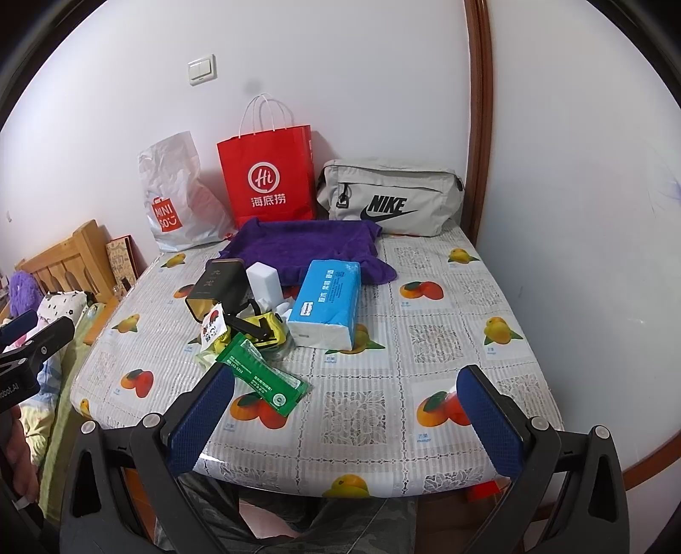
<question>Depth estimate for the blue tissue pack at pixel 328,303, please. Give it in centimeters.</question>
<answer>37.8 cm</answer>
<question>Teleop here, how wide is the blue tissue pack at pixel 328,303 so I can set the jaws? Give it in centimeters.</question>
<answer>9.3 cm</answer>
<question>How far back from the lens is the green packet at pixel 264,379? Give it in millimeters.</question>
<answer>322 mm</answer>
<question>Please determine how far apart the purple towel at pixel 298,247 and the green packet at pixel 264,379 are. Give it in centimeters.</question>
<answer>36.6 cm</answer>
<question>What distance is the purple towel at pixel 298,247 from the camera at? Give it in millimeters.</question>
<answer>615 mm</answer>
